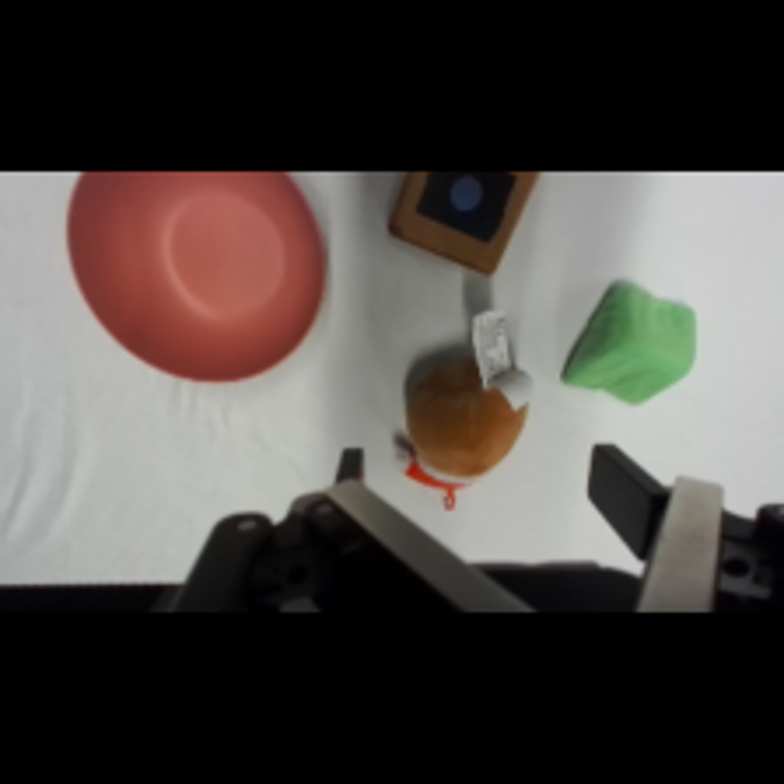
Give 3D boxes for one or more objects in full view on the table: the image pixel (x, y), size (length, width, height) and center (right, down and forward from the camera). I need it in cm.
green block: [638, 344], [9.1, 7.4, 5.4], [19.6, -3.7, 35.1] cm
red bowl: [201, 274], [16.5, 14.8, 5.4], [-13.3, -8.8, 32.3] cm

